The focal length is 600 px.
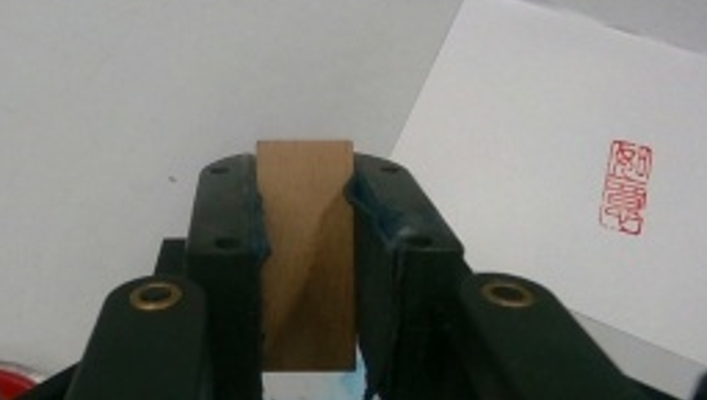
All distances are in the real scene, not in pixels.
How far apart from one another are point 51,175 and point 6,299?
0.05 m

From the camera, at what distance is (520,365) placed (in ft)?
0.22

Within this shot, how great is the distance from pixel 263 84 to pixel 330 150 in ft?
0.40

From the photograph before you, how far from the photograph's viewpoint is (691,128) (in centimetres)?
21.9

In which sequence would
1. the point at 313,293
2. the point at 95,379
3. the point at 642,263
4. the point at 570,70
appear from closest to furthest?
the point at 95,379, the point at 313,293, the point at 642,263, the point at 570,70

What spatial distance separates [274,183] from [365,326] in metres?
0.03

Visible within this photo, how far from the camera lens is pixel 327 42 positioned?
22.9 cm

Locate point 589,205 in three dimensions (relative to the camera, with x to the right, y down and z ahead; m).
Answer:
(0.075, 0.002, 0.207)

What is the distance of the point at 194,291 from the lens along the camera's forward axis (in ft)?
0.25

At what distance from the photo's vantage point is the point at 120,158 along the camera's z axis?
208mm

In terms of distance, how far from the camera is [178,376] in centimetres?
6.0

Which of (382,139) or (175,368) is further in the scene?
(382,139)

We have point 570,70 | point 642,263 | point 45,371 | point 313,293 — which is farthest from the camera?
point 570,70

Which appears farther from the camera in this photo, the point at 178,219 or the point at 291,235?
the point at 178,219

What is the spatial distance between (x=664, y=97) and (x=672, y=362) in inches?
3.56

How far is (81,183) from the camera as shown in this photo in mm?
204

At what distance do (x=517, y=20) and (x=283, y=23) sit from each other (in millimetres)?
86

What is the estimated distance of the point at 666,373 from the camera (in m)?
0.19

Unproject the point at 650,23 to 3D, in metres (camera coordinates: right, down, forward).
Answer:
(0.104, -0.062, 0.235)

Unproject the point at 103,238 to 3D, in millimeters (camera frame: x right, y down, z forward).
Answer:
(-86, 13, 196)

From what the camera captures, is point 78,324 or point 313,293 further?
point 78,324

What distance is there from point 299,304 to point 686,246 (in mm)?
151

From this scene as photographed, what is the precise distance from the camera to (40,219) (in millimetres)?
198
